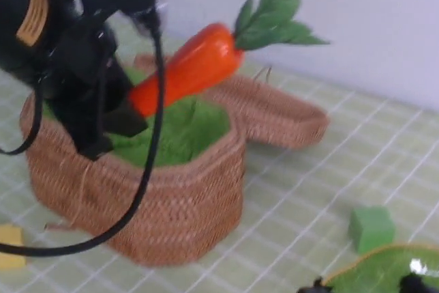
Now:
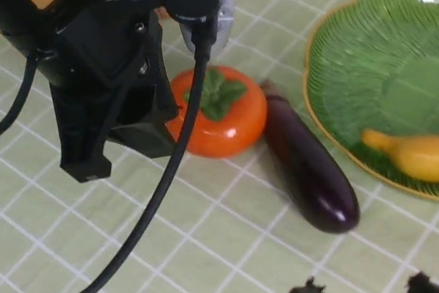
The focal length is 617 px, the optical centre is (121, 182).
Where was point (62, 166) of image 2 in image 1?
moved
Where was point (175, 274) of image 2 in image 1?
out of view
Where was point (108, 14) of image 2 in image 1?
moved
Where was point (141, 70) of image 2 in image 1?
moved
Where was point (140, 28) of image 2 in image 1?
moved
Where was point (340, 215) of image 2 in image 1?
out of view
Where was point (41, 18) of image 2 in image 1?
moved
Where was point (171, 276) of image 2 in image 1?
out of view
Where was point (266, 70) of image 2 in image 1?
out of view
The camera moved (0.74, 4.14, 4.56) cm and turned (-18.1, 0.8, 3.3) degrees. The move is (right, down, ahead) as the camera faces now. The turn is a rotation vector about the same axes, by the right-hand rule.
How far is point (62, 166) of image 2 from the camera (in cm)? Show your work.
Match in image 1: it moved, so can't triangulate
Depth by eye ≈ 32.9 cm
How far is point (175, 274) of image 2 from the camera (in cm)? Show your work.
Match in image 1: out of view, so can't triangulate
Depth by eye ≈ 48.6 cm
